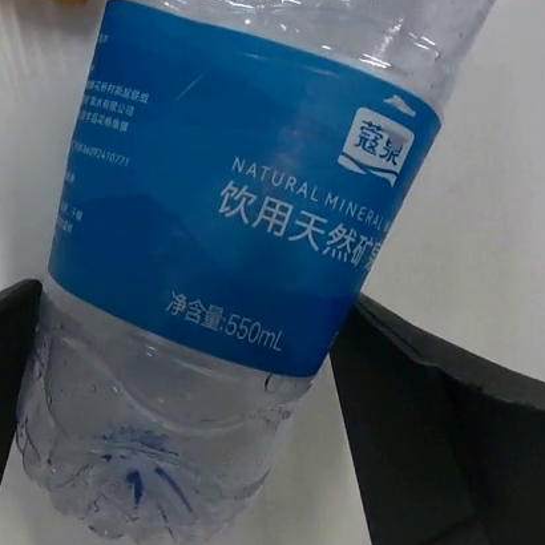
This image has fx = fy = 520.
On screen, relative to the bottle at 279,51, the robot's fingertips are lower.
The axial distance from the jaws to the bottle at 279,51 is 0.7 cm.
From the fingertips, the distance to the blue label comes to 6.0 cm.
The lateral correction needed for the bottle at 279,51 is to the right.
